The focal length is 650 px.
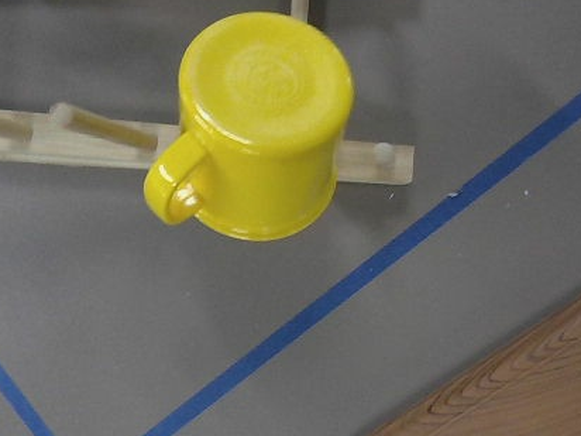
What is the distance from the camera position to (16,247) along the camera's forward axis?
1.231 ft

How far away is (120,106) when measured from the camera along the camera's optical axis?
0.366m

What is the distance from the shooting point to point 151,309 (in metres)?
0.363

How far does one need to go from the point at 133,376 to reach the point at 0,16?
0.217 m

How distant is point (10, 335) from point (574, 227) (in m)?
0.314

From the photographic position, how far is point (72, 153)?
1.008ft

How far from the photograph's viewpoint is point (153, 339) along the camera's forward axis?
362mm

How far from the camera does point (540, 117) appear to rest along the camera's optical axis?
1.094ft

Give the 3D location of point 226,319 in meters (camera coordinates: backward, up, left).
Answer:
(-0.356, -0.056, 0.035)

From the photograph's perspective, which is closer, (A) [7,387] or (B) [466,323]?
(B) [466,323]

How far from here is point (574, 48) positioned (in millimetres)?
332

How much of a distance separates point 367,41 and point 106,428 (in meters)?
0.256

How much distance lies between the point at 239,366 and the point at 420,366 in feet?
0.321

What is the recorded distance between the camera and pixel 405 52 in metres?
0.345

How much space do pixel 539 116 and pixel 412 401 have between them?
16.0 centimetres

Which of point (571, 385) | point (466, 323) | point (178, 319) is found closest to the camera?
point (571, 385)

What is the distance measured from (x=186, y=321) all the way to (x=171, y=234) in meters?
0.048

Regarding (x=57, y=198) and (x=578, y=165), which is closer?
(x=578, y=165)

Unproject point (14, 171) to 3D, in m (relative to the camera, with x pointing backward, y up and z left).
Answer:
(-0.376, 0.026, 0.157)

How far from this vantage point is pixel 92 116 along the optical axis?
0.806 feet

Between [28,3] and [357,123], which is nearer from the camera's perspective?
[357,123]

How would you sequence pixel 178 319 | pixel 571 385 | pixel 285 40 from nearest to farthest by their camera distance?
pixel 285 40, pixel 571 385, pixel 178 319

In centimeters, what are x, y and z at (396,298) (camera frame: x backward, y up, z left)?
(-34.2, -4.2, -5.6)
